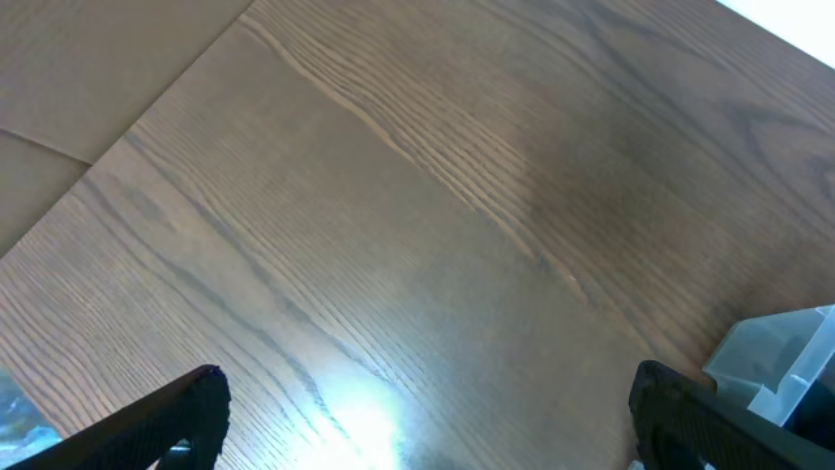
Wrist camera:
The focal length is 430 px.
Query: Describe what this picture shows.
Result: A brown wood-grain surface with a bright glare on it is seen between two dark gripper fingers, with a clear plastic container at the right edge and a bluish item at the lower left.
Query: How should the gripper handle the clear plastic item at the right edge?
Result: Grip it gently by its sides.
Query: Is the container @ (783, 366) sitting left or right of the fingertips?
Result: Right
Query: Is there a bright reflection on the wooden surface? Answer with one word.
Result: Yes
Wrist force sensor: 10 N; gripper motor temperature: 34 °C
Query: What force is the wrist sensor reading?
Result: The wrist force sensor reads 10 N.
